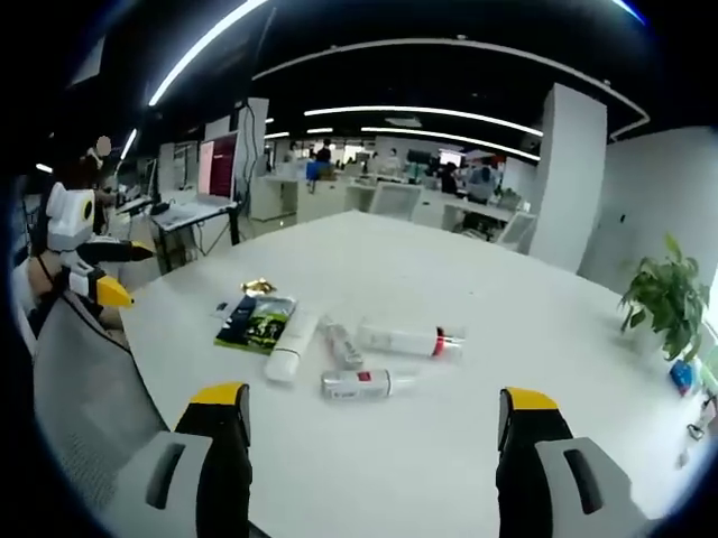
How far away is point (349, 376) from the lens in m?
0.274

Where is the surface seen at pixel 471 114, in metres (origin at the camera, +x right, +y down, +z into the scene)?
(2.033, -3.432, 3.715)

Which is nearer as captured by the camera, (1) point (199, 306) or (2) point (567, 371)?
(2) point (567, 371)

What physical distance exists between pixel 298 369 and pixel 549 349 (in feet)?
1.565

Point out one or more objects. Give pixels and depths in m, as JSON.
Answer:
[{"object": "small tube", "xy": [365, 383], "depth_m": 0.266}, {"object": "red-banded bottle", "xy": [410, 339], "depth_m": 0.344}, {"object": "long tube", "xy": [290, 343], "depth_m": 0.309}]

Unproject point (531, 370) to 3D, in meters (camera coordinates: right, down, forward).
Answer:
(0.278, 0.160, 0.329)

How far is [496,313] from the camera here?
49.0 cm

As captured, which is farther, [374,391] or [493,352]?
[493,352]

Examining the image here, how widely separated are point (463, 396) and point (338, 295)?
0.317 meters

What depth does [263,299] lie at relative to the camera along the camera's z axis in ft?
1.436

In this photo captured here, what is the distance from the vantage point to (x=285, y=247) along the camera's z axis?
711 mm

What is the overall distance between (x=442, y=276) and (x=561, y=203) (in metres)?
2.540

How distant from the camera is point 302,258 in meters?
0.647

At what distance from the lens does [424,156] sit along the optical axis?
5.177 metres

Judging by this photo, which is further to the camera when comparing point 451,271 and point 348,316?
point 451,271

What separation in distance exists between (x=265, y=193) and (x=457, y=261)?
3768mm

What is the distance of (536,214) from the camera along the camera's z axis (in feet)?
7.425

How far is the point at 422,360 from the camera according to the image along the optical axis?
0.349 metres
